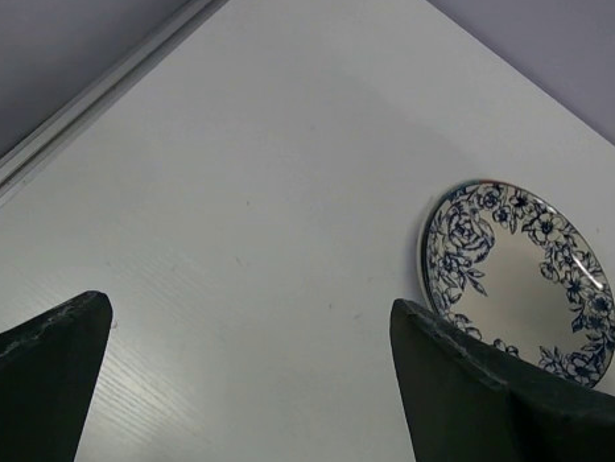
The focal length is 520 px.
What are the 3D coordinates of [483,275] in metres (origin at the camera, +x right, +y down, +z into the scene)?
(0.167, 0.043, 0.506)

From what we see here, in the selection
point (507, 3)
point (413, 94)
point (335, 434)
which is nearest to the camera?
point (335, 434)

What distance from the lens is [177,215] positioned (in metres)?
0.437

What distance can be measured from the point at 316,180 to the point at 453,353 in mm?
406

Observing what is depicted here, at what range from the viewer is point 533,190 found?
1.997 ft

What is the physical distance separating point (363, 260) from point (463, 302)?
0.099 m

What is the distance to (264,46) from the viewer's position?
546mm

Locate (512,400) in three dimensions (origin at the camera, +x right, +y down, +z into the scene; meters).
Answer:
(0.031, 0.026, 0.081)

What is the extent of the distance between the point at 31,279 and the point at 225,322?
15.2 centimetres

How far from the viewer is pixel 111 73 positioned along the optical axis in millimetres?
491

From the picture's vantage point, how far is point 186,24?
1.768 ft

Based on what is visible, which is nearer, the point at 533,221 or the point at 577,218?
the point at 533,221

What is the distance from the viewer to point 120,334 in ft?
1.252

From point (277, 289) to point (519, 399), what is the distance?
0.370 metres

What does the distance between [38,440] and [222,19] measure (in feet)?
1.693

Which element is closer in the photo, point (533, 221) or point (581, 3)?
point (533, 221)

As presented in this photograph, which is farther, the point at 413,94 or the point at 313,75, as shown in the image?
the point at 413,94

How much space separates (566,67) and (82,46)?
0.560 m

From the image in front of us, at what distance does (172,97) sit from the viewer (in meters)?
0.482

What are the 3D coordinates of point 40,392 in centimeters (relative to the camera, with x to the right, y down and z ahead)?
(-5.4, 3.3, 9.9)

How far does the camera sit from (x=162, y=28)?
53.3cm

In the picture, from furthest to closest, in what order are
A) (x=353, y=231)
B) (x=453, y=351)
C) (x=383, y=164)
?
1. (x=383, y=164)
2. (x=353, y=231)
3. (x=453, y=351)

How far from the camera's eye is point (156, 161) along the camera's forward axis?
0.450 meters
